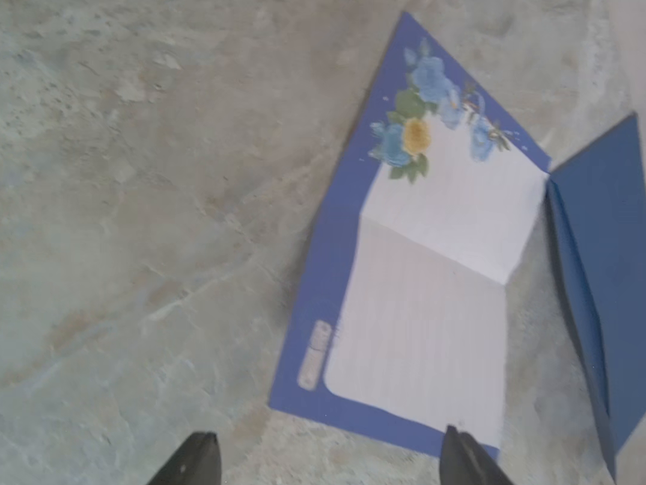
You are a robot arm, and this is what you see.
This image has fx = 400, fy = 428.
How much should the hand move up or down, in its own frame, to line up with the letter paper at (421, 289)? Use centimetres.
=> The gripper's vertical error to the letter paper at (421, 289), expressed in its own frame, is 3.0 cm down.
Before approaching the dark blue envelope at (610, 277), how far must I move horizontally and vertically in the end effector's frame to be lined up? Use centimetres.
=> It's 19.0 cm to the right and 7.0 cm down.
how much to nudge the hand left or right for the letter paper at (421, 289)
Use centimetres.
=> Just about 4.3 cm to the right.
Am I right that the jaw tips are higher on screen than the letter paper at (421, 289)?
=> No.
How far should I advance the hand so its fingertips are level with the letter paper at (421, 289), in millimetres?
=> 99 mm forward.
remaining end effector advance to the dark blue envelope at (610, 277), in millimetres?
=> It's 166 mm.
